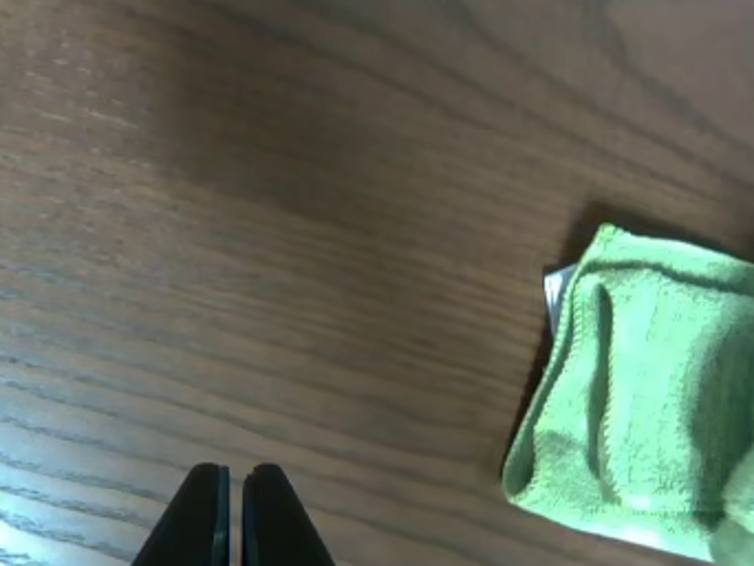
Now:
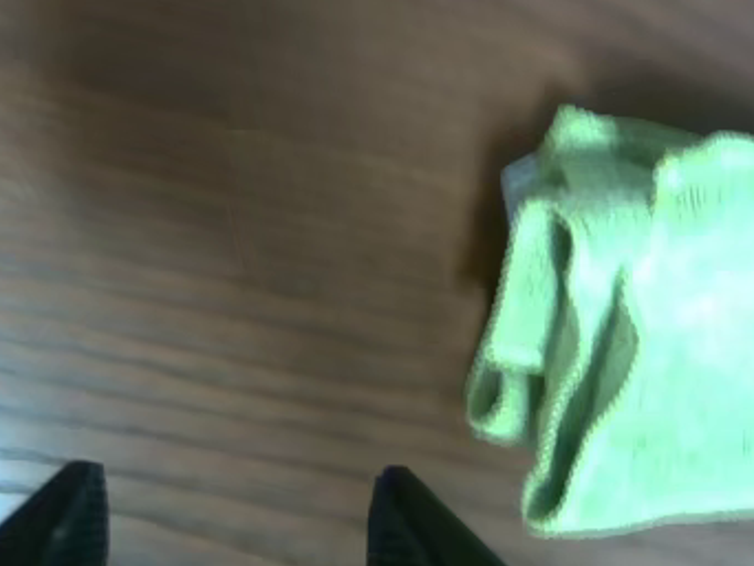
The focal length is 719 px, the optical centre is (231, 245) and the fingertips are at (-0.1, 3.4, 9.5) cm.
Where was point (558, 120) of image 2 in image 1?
[598, 238]
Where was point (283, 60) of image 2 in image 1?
[359, 169]
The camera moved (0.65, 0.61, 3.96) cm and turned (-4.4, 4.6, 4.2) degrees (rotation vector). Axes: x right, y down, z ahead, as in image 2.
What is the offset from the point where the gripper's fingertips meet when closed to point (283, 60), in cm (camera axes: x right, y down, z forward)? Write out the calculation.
Match in image 1: (359, 169)
Lens distortion: small
With the camera's turn undone = (359, 169) rotated by (4.4, -4.6, -4.2) degrees = (293, 107)
Shift in y = 107 - 60 = 47 px
Pixels from centre = 107 - 245 = -138 px
Depth = (focal length * move down - pixels from centre * move ahead) / shift = (719 * 0.61 - (-138) * 3.96) / 47 = (438.59 - (-546.48)) / 47 = 985.07 / 47 = 21.0 cm
Right of the camera = (x - centre x) * depth / focal length = (283 - 231) * 21.0 / 719 = 1.5 cm
Down from the camera = (y - centre y) * depth / focal length = (60 - 245) * 21.0 / 719 = -5.4 cm
From the fingertips = (right, down, depth) - fingertips = (1.5, -5.4, 21.0) - (-0.1, 3.4, 9.5) = (1.6, -8.8, 11.5) cm
Would the fingertips close on that exact spot? no
